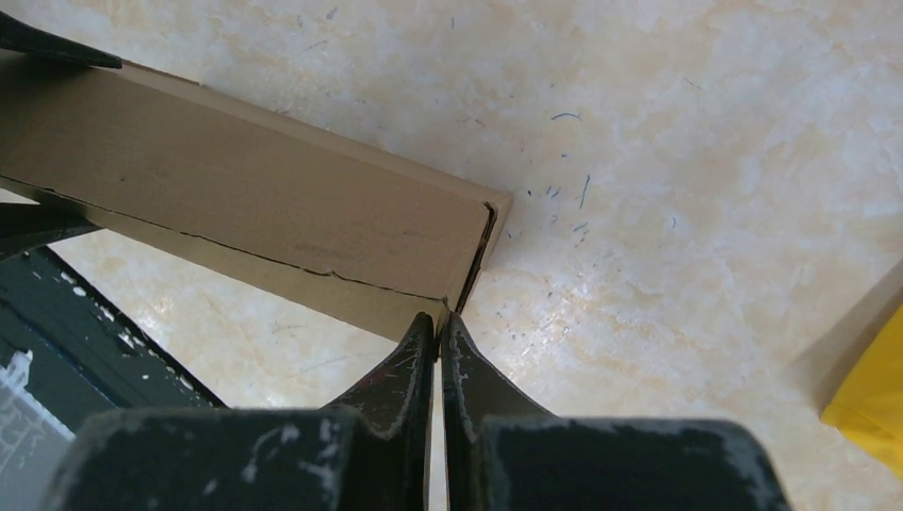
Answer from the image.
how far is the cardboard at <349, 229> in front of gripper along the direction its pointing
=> approximately 28 millimeters
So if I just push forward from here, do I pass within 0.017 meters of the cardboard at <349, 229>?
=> no
